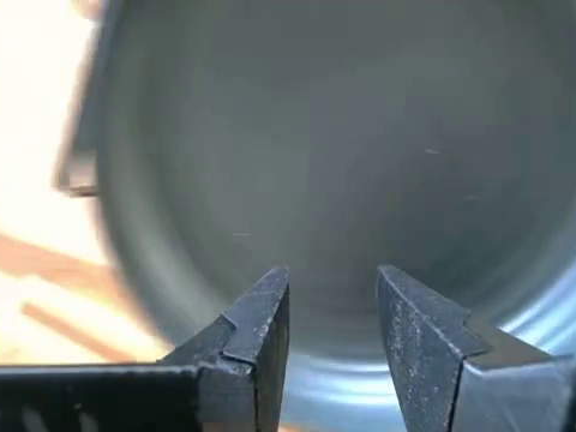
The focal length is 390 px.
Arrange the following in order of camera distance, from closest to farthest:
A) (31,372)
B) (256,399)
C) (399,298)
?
(31,372)
(256,399)
(399,298)

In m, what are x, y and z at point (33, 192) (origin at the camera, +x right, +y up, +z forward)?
(-0.264, 0.024, 0.409)

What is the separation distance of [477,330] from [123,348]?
37.8 cm

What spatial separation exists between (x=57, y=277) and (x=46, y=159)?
122 millimetres

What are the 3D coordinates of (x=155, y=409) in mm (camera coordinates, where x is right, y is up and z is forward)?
(-12, -17, 35)

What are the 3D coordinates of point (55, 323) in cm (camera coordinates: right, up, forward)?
(-23.6, -10.9, 40.1)

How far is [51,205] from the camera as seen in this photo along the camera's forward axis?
0.40 meters

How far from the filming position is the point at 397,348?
0.281 feet

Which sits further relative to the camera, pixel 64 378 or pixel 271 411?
pixel 271 411

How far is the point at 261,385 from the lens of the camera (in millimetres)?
61

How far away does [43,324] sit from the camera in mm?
406

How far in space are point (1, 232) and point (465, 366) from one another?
0.49m

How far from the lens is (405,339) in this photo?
0.267ft

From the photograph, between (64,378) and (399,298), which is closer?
(64,378)

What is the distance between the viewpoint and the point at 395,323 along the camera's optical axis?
87 mm

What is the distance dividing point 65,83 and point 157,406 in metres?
0.44

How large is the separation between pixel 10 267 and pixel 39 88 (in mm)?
191

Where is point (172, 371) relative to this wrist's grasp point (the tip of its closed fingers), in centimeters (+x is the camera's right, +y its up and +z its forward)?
(-2.4, 0.5, -7.3)

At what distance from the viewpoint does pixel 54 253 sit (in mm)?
401

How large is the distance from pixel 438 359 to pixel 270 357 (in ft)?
0.10

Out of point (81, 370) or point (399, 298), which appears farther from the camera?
point (399, 298)

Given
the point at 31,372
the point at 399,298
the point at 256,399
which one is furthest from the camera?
the point at 399,298

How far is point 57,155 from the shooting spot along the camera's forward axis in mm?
399

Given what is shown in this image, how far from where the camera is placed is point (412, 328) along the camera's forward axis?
7.8 cm

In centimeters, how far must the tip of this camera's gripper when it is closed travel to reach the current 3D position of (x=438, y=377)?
4.4
